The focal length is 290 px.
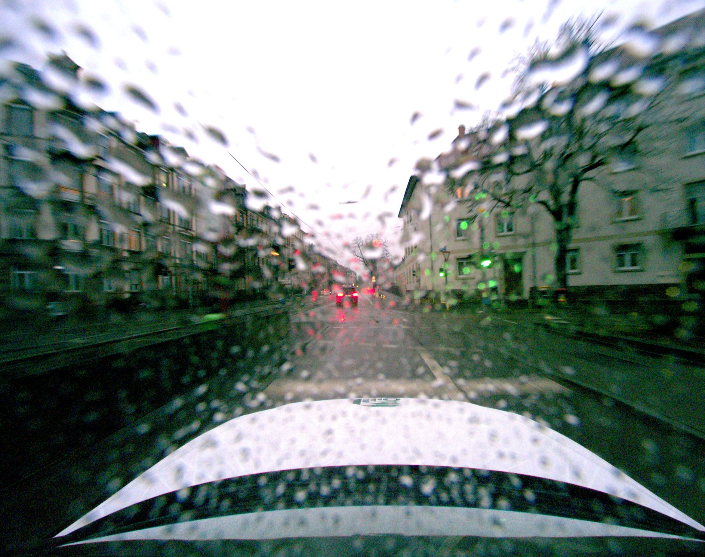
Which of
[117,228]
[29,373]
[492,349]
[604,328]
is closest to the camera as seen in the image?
[29,373]

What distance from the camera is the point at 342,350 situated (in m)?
7.35

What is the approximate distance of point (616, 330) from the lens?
23.2 feet

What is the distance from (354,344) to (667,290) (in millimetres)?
19323

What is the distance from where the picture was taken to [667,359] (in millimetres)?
4876

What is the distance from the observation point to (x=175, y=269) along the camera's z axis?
34.0 metres

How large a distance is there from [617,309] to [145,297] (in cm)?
3380

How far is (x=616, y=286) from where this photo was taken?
16.8 meters

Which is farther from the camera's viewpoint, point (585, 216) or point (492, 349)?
point (585, 216)

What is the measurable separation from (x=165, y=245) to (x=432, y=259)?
28535 millimetres

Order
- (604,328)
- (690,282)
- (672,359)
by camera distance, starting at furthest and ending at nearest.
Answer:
(690,282) → (604,328) → (672,359)

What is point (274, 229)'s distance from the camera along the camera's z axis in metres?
67.2

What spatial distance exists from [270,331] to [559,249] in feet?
54.3

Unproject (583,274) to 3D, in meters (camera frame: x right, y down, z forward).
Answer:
(15.06, -0.25, 17.96)

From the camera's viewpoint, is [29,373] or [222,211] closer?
[29,373]

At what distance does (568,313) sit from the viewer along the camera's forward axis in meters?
13.5

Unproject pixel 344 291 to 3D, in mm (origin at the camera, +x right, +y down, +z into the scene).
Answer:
(-566, 1083, 24766)

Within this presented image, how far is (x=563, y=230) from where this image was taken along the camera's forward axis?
738 inches

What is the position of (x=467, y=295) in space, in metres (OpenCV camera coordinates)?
(8.95, 1.31, 22.03)

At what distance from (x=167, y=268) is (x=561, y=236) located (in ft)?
114

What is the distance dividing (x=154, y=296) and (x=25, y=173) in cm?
2974

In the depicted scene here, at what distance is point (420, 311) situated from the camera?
19.2 m

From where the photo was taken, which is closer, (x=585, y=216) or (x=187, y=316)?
(x=187, y=316)
